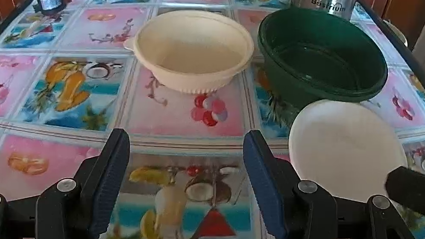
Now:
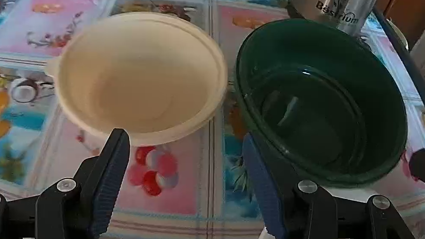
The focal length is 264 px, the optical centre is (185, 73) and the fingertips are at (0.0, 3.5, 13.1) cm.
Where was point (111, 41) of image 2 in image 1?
[168, 29]
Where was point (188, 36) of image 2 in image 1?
[222, 24]
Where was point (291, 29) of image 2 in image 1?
[293, 15]
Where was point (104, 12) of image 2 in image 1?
[150, 17]
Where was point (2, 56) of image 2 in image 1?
[70, 49]
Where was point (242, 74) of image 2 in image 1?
[263, 39]
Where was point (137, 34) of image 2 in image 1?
[186, 24]
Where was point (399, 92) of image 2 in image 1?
[381, 52]
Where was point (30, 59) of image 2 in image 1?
[97, 50]
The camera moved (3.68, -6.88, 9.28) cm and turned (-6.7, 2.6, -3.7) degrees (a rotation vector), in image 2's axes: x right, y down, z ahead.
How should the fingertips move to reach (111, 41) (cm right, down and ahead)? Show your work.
Match in image 1: (168, 29)
Lens distortion: small
With the camera's turn undone = (168, 29) rotated by (6.7, -2.6, 3.7) degrees = (159, -5)
Parallax in x = 159 - 111 = 48 px
Pixels from centre = 159 - 185 = -26 px
Depth = (focal length * move right - pixels from centre * move ahead) / parallax = (264 * 3.68 - (-26) * 9.28) / 48 = (971.52 - (-241.28)) / 48 = 1212.8 / 48 = 25.3 cm
Right of the camera = (x - centre x) * depth / focal length = (111 - 185) * 25.3 / 264 = -7.1 cm
Down from the camera = (y - centre y) * depth / focal length = (41 - 73) * 25.3 / 264 = -3.1 cm
From the fingertips = (right, down, depth) - fingertips = (-7.1, -3.1, 25.3) - (0.0, 3.5, 13.1) = (-7.1, -6.6, 12.2) cm
If I closed now, would that point be between the fingertips? no
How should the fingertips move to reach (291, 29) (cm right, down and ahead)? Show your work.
Match in image 1: (293, 15)
Lens distortion: too large to triangulate
Depth: about 24.6 cm
Right of the camera: about 10.6 cm
Down from the camera: about -4.4 cm
From the fingertips = (right, down, depth) - fingertips = (10.6, -4.4, 24.6) - (0.0, 3.5, 13.1) = (10.6, -7.9, 11.5) cm
If I closed now, would that point be between the fingertips? no
